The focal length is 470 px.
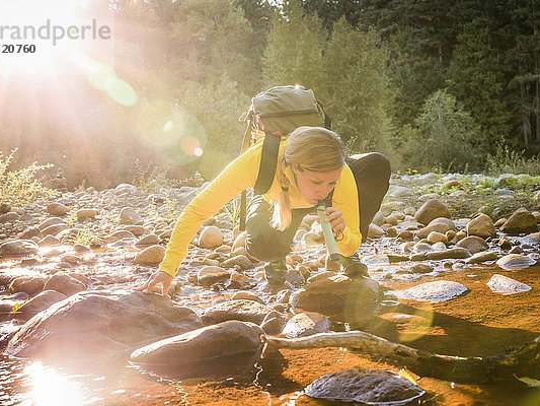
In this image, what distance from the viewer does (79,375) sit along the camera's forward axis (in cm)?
207

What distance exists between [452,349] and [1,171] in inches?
296

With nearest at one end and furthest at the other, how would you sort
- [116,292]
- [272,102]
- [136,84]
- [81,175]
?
[116,292], [272,102], [81,175], [136,84]

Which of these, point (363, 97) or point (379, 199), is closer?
point (379, 199)

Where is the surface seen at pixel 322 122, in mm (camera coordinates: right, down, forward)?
(390, -596, 3479)

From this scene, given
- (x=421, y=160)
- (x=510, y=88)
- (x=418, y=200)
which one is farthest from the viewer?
(x=510, y=88)

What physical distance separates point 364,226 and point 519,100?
92.7ft

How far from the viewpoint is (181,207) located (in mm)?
7947

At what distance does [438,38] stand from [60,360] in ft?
111

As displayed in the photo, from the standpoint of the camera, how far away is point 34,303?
292 centimetres

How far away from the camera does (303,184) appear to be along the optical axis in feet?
8.73

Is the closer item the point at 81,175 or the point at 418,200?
the point at 418,200

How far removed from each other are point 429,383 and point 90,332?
163 cm

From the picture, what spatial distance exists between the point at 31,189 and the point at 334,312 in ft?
21.3

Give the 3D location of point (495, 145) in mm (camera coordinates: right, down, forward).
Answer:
(12559, -3183, 26233)

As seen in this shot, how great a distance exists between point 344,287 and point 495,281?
3.17 ft

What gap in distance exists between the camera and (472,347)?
2.11 metres

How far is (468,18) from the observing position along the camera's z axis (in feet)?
99.3

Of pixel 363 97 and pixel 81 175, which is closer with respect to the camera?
pixel 81 175

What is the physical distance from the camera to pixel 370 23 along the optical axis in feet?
107

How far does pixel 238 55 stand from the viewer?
31.8 meters

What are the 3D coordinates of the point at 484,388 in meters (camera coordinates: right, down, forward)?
(0.74, 0.64, 1.63)

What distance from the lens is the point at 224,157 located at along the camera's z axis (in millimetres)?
14292
